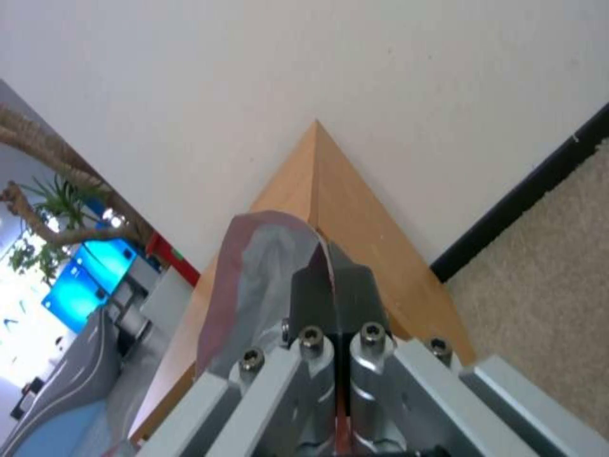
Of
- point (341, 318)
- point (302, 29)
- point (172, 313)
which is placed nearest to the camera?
point (341, 318)

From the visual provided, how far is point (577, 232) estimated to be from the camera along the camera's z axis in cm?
59.6

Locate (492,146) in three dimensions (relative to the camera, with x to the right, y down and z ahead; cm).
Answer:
(39.4, -13.0, 65.0)

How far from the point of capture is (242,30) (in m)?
0.58

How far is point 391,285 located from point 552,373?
328mm

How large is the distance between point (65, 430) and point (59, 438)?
84 mm

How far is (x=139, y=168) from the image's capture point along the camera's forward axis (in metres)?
0.69

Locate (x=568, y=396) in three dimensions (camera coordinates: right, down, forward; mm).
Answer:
(402, 192, 470)

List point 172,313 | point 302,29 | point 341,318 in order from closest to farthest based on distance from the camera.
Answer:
point 341,318 < point 302,29 < point 172,313

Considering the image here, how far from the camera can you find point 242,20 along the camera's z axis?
1.900ft

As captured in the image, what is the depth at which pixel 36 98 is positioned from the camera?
639 millimetres

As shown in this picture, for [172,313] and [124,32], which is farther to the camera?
[172,313]

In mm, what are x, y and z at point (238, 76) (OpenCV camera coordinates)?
(-133, -227, 613)

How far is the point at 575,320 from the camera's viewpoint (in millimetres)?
522

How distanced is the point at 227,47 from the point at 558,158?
0.71 meters

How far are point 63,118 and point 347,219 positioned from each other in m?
0.64

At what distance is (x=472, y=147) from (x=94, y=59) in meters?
0.78

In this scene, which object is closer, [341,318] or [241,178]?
[341,318]

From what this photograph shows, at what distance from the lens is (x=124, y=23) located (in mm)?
586

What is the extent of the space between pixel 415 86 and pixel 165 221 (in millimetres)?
597

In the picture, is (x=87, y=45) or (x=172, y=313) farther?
(x=172, y=313)

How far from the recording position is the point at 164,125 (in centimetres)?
65.2

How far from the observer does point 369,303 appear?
10.4 centimetres
